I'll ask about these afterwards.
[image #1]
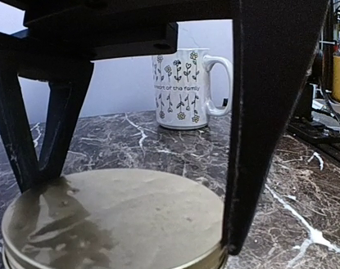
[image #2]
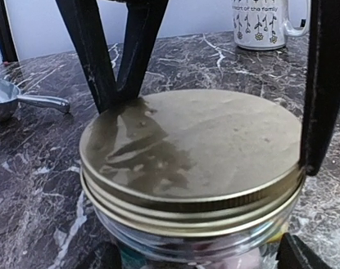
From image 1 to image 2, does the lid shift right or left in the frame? right
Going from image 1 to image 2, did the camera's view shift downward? yes
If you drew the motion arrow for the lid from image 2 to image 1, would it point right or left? left
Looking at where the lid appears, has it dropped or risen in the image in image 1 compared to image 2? dropped
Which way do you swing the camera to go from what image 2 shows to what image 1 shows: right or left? right
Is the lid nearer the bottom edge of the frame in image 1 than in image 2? yes
